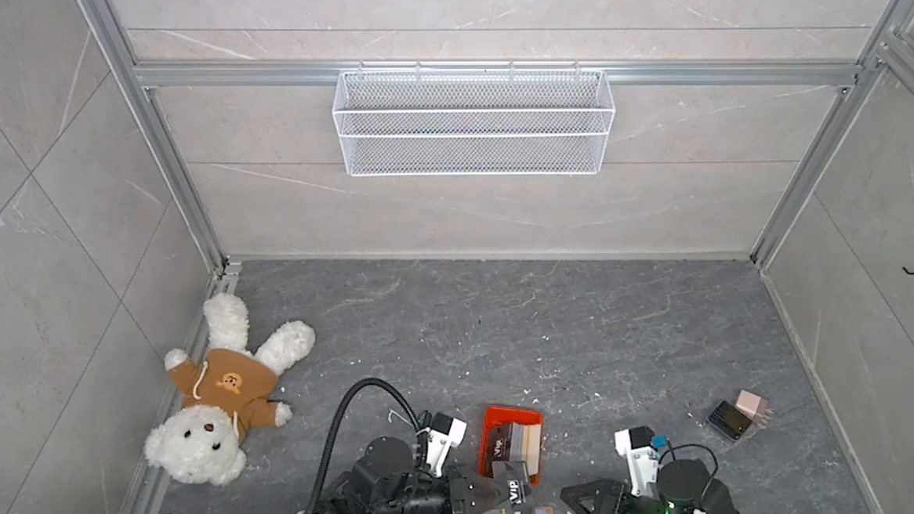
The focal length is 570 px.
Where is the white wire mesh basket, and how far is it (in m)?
(386, 129), 0.903 m
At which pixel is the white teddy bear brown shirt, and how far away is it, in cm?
(230, 389), 93.2 cm
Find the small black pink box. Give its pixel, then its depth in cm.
(734, 418), 96.7 cm
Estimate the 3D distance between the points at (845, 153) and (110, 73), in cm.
126.0
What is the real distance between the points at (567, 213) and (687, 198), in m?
0.237
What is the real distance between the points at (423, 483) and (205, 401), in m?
0.416
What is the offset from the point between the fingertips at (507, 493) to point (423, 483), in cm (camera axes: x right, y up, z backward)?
-11.1, 3.0, 5.1
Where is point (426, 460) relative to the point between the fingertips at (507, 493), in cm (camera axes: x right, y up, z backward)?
-10.9, 5.5, 3.6
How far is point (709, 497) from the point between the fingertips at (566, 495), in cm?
23.5
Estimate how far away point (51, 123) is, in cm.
78.4
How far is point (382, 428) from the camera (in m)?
0.983
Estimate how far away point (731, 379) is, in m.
1.046
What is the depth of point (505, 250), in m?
1.254
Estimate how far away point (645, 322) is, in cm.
112.9
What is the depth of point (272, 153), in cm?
106.7
